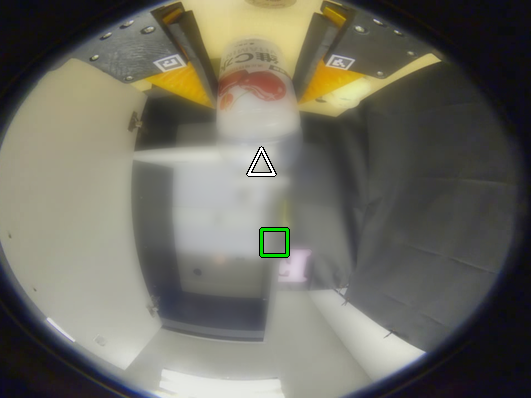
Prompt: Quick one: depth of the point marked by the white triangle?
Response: I'd say 11 centimetres.

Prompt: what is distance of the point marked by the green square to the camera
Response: About 36 centimetres.

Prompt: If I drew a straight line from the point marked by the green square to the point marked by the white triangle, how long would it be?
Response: Roughly 28 centimetres in a straight line.

